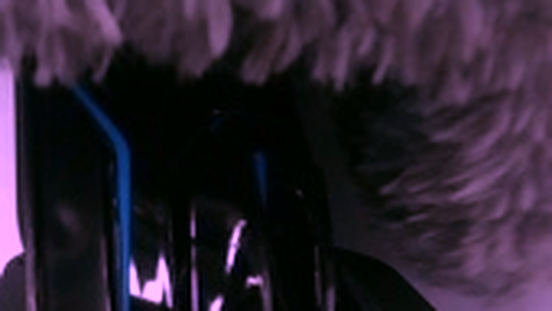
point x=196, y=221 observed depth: 7 cm
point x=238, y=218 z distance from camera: 8 cm
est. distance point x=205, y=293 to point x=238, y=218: 1 cm
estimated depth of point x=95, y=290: 7 cm
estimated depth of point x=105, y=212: 7 cm
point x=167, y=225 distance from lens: 7 cm
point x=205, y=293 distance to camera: 7 cm
